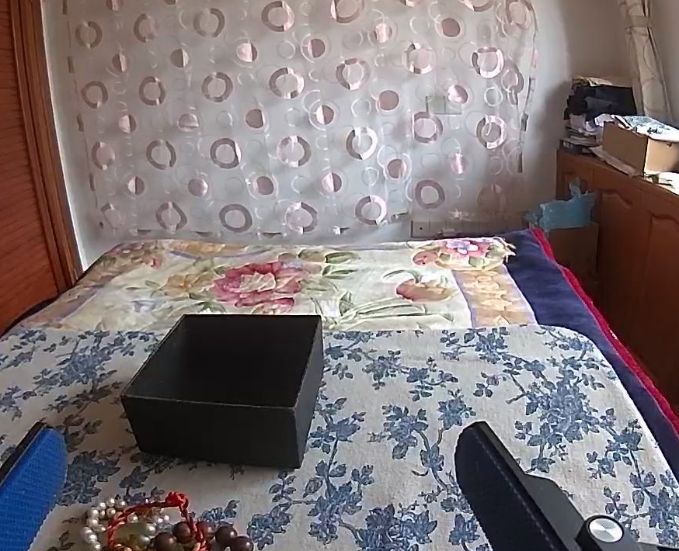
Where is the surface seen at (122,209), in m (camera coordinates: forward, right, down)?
(2.260, -1.101, -0.348)

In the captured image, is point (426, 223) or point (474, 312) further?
point (426, 223)

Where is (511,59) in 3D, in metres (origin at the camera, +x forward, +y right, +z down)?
(1.972, 0.832, -0.996)

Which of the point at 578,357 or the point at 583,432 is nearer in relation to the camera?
the point at 583,432

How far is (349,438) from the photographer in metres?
0.34

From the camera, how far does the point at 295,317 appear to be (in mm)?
402

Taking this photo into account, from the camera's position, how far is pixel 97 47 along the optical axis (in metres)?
1.95

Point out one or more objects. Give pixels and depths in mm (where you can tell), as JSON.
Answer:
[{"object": "black box", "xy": [225, 386], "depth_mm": 389}, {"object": "floral cloth", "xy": [450, 429]}]

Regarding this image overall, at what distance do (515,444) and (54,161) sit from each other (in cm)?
241.6

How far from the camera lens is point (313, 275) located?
4.515 ft

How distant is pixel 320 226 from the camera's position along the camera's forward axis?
2.30m

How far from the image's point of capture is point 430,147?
7.048 feet

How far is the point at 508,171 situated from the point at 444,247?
888 millimetres

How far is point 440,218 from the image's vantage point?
7.407 feet

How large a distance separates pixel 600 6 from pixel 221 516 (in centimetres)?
259.8

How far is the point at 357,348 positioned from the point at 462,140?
6.192 ft

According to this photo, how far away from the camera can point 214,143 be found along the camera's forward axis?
84.58 inches
